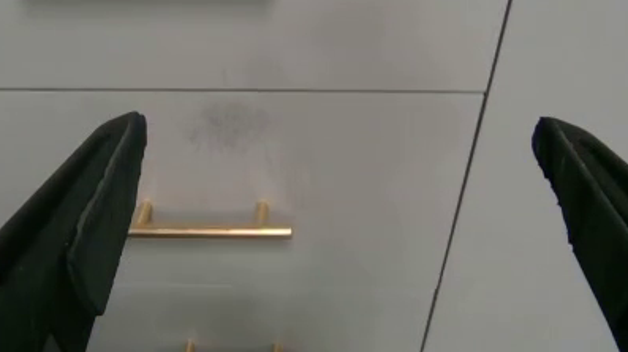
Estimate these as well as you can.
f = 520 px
Q: Compare the depth of the spot at column 70, row 112 and the drawer fronts @ column 325, row 18; which is closer to the camera? Answer in a sentence.
A: Depth-wise, of the spot at column 70, row 112 and the drawer fronts @ column 325, row 18, the nearer is the drawer fronts @ column 325, row 18.
Q: Checking: how far is the spot at column 272, row 157 from my camera right now? Use cm. Answer in a sentence.
A: The camera's distance to the spot at column 272, row 157 comes out to 38.8 centimeters.
Q: distance camera the spot at column 29, row 21
Use cm. Answer in a sentence.
A: The z-distance from the camera to the spot at column 29, row 21 is 29.9 centimeters.
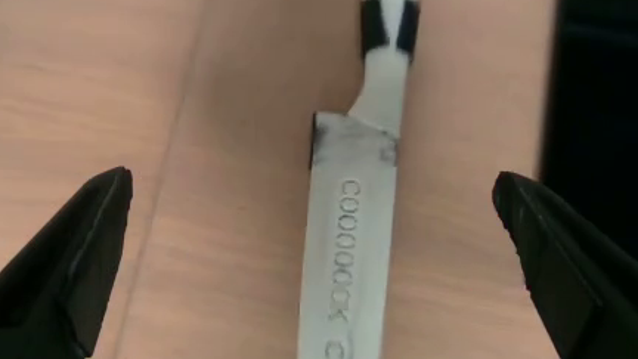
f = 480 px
Q: Checking: how far is the knife @ column 350, row 271 from my camera right now? Use cm. Use a full sentence.
A: The camera's distance to the knife @ column 350, row 271 comes out to 23.4 centimeters.
Q: distance camera the spot at column 316, row 313
Use cm. Answer in a sentence.
A: The z-distance from the camera to the spot at column 316, row 313 is 22.7 centimeters.
